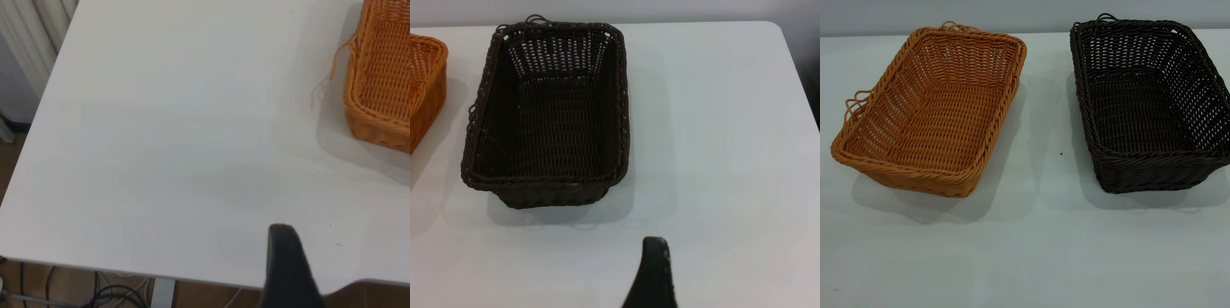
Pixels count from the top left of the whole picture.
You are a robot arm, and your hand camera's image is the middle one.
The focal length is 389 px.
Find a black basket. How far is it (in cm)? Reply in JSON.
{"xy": [550, 116], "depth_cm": 61.1}
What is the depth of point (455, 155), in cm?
57.9
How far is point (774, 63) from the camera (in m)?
0.68
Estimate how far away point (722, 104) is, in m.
0.63
